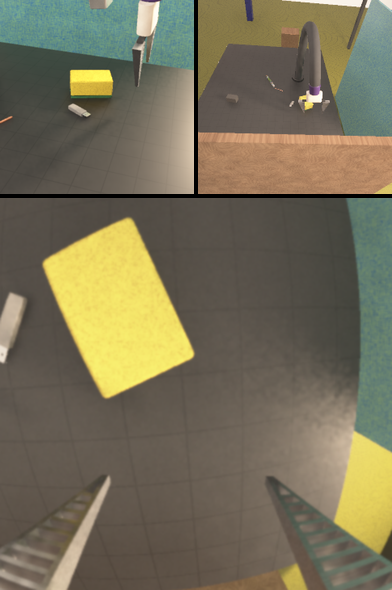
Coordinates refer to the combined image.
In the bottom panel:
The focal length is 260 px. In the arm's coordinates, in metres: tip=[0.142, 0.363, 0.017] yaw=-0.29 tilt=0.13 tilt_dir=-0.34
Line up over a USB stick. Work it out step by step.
USB stick: at (8, 326)
Spot straight below the gripper: (179, 447)
Offset right in the image ≈ -0.125 m
Offset up in the image ≈ 0.093 m
Image right, in the arm's axes = (cos(yaw), sin(yaw)) = (cos(-0.29), sin(-0.29)) = (0.958, -0.286)
Image up, in the arm's axes = (-sin(yaw), cos(yaw)) = (0.286, 0.958)
Move = offset right × image right + offset up × image up = -0.125 × (0.958, -0.286) + 0.093 × (0.286, 0.958) = (-0.093, 0.125) m
Goal = tip + move = (0.142, 0.363) + (-0.093, 0.125) = (0.049, 0.488) m
Distance to move = √((-0.093)² + 0.125²) = 0.156 m
Already lined up (within 0.02 m)? 0.156 ≥ 0.02, so no
